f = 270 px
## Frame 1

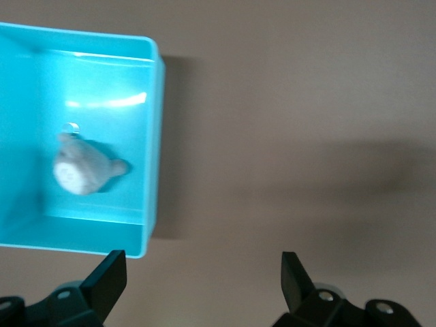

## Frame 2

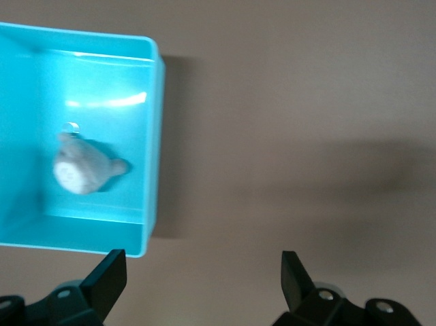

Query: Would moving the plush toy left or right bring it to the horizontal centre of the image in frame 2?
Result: Right
